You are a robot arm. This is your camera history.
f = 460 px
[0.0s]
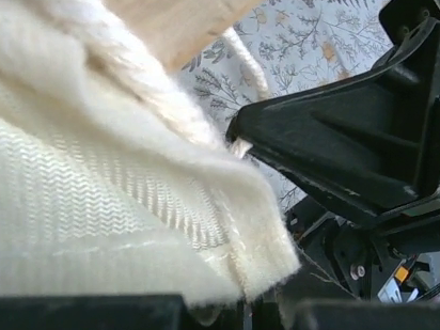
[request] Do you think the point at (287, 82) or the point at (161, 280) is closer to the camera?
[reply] point at (161, 280)
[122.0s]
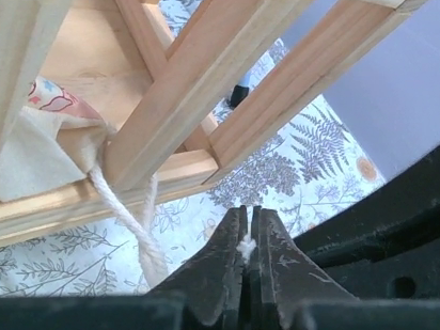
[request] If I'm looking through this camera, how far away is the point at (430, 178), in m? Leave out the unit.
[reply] 0.154
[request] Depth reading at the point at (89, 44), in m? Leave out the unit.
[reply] 0.331
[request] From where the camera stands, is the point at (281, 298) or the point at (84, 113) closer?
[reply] point at (281, 298)
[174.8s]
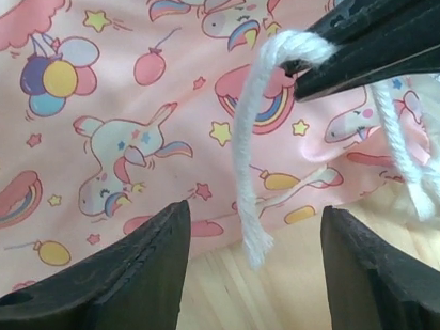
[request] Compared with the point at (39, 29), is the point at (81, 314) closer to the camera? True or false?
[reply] true
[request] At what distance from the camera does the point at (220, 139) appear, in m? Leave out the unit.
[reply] 0.207
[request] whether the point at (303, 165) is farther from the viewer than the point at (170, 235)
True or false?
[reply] true
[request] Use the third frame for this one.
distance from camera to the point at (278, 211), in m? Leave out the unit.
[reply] 0.208
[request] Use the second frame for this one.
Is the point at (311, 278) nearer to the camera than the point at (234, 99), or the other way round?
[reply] point at (311, 278)
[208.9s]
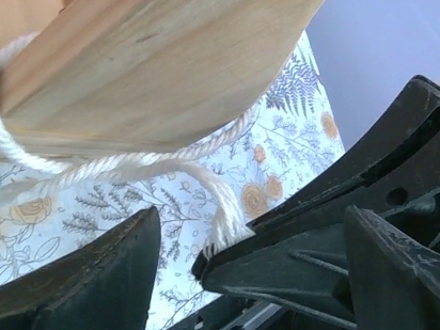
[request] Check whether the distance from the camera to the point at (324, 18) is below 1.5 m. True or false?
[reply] true
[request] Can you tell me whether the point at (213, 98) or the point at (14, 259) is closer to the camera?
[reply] point at (213, 98)
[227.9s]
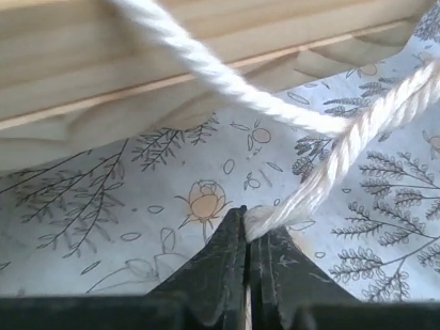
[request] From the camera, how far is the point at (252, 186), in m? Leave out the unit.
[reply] 0.208
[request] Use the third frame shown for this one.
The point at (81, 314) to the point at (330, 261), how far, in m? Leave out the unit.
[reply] 0.081
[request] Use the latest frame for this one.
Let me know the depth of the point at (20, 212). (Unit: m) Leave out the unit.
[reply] 0.186
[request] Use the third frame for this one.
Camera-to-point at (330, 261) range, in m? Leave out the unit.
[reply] 0.129
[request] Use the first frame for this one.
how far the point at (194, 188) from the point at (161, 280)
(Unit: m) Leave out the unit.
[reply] 0.014
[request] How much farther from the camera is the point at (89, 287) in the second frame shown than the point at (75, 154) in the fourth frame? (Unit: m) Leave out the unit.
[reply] 0.153
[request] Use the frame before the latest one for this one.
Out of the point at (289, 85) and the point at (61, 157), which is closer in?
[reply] point at (61, 157)
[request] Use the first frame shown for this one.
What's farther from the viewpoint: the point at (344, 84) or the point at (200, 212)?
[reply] point at (344, 84)
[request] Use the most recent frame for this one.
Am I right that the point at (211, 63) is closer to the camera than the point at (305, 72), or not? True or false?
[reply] true
